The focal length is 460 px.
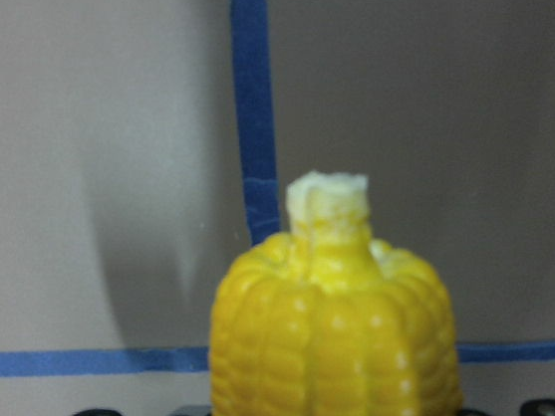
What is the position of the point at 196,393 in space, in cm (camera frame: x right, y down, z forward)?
(-2.8, 6.5, 16.0)

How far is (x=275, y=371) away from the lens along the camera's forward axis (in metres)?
0.094

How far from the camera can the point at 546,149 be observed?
0.131 metres

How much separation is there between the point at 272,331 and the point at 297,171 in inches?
2.10

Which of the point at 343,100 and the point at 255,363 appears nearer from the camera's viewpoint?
the point at 255,363

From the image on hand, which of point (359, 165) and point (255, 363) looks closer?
point (255, 363)

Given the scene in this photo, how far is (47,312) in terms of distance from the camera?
15.1cm

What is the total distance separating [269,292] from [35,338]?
0.098 metres

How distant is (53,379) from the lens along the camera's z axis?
0.159 m

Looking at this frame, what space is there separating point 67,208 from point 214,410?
76mm

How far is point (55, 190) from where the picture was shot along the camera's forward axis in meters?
0.138

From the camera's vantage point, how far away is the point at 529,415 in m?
0.103

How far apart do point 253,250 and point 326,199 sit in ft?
0.077

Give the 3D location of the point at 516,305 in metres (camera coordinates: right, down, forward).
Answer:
(0.076, 0.031, 0.146)

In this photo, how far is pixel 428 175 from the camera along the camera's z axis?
0.134 meters

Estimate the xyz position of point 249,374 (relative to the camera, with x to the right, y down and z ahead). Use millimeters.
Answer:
(-6, 35, 97)

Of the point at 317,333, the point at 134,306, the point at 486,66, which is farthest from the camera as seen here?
the point at 134,306

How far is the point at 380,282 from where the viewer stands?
0.340 feet

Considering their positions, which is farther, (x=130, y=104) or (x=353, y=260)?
(x=130, y=104)

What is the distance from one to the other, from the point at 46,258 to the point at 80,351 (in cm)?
3.5

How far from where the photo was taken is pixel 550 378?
0.155m

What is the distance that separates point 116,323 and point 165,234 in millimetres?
37

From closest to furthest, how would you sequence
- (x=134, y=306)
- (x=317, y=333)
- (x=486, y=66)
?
(x=317, y=333) < (x=486, y=66) < (x=134, y=306)
